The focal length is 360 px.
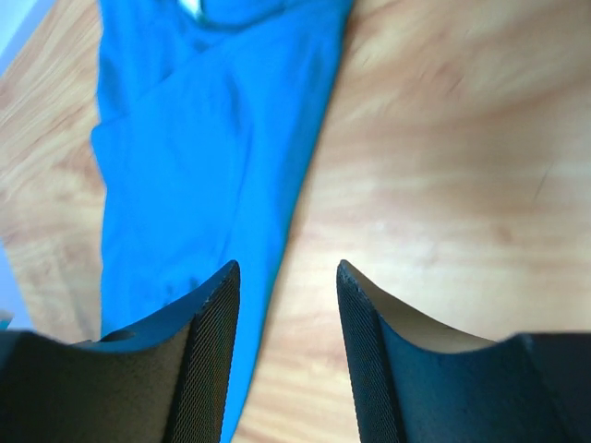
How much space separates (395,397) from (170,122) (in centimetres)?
25.3

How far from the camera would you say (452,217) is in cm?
17.4

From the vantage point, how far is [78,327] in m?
0.527

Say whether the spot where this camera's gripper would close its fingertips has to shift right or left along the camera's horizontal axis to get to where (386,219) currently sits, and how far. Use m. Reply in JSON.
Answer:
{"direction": "right", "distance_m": 0.053}

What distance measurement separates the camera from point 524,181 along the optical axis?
0.499ft

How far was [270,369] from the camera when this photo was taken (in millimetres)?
288

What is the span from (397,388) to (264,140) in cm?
17.8

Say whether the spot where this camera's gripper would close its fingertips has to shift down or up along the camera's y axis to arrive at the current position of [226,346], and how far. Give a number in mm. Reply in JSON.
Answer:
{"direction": "down", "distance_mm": 22}

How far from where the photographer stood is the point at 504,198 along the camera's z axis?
0.159 metres

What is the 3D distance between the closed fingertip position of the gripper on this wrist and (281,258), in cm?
9.7

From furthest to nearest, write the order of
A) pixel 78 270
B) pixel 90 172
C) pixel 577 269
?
pixel 78 270
pixel 90 172
pixel 577 269

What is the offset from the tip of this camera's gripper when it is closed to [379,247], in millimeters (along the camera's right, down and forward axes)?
(51, -5, 52)

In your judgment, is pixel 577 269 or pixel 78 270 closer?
pixel 577 269

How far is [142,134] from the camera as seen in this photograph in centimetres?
29.5

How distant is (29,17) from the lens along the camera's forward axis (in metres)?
0.368

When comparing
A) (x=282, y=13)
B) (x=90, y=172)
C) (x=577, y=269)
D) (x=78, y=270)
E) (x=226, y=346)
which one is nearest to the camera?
(x=226, y=346)

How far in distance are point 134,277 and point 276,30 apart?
0.284 metres

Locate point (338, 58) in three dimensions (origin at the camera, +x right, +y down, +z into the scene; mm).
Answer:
(24, -84, 185)

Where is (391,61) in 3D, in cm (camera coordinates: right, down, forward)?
(4.8, -7.7, 17.1)

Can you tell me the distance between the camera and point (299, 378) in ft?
0.887

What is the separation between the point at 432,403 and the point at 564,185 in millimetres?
132

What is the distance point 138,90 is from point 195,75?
74 mm

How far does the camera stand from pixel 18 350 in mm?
34

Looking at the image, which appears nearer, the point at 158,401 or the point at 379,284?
the point at 158,401

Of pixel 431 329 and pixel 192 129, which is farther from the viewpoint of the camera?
pixel 192 129

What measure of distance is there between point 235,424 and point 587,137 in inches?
13.56

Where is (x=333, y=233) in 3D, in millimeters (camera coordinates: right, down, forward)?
(26, 9, 217)
